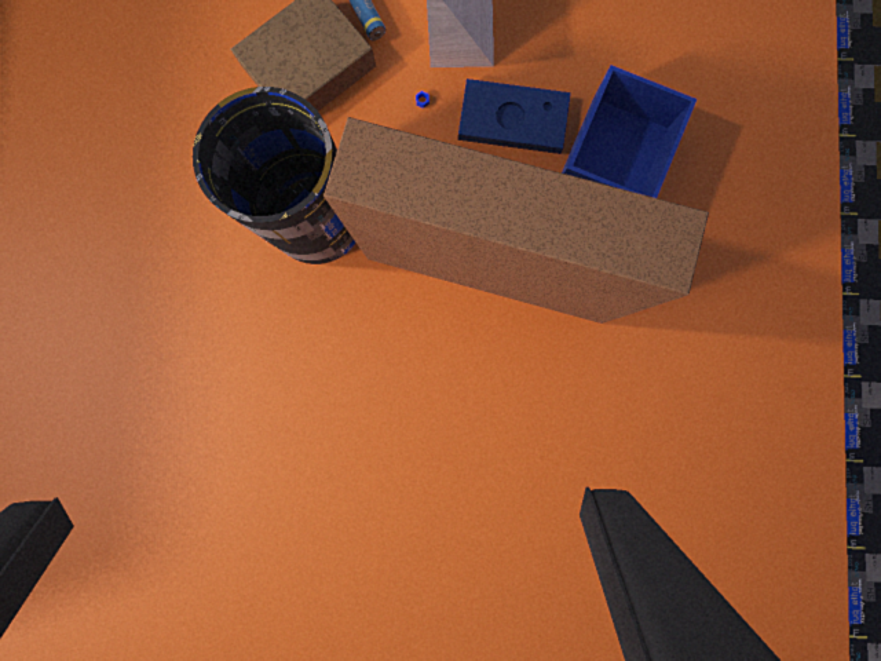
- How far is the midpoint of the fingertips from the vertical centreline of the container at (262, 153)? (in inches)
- 6.2in.
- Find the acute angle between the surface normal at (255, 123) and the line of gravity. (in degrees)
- 89 degrees.
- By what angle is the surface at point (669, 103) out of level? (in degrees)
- 90 degrees.
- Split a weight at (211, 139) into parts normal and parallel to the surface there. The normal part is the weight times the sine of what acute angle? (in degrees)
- 1 degree.
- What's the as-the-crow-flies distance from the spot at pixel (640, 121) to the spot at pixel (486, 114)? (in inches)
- 4.5in.
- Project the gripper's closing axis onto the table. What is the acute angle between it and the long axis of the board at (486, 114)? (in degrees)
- 9 degrees.
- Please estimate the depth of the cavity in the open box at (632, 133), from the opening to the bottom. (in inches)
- 1.5in.
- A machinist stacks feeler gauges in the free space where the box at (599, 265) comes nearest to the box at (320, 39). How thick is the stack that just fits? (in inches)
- 3.5in.
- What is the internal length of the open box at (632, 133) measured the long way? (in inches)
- 2.8in.
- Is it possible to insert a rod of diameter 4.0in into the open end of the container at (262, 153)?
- No.
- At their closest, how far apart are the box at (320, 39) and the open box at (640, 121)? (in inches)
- 6.3in.
